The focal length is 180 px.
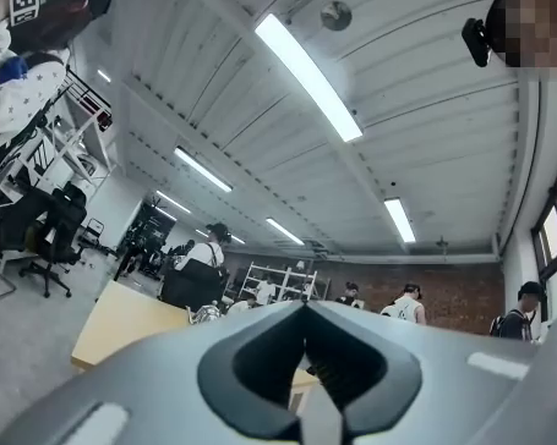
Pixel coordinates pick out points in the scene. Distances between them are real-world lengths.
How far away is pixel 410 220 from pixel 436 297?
140.1 cm

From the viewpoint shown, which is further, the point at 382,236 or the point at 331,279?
the point at 331,279

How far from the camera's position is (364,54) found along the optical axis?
2.935 feet

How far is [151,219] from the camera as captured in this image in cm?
402.3

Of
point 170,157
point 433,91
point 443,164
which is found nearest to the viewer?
point 433,91

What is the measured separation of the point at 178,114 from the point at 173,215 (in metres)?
3.046

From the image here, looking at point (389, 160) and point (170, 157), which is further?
point (170, 157)

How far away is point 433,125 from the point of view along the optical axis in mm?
1070

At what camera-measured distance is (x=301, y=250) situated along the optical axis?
14.061ft

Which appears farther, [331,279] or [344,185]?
[331,279]

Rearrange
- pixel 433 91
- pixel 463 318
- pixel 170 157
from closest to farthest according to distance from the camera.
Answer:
pixel 433 91
pixel 463 318
pixel 170 157

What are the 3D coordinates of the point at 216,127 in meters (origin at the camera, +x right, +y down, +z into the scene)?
(-0.795, -1.158, 2.118)

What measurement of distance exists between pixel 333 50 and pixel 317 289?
408.6 centimetres

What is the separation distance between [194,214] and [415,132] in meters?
4.680

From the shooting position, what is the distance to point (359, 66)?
0.983m

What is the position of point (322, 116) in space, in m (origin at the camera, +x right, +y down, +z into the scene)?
(0.337, -0.857, 1.332)

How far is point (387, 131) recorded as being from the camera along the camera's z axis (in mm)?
1332

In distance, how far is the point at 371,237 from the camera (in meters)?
3.139

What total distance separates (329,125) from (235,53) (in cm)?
101.8

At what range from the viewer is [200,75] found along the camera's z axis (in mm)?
1503

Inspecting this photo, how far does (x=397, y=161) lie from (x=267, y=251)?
3.843 meters

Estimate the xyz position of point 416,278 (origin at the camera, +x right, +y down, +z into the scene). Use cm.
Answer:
(234.8, 99.9, 260.5)

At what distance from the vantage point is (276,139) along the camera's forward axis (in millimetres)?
1959
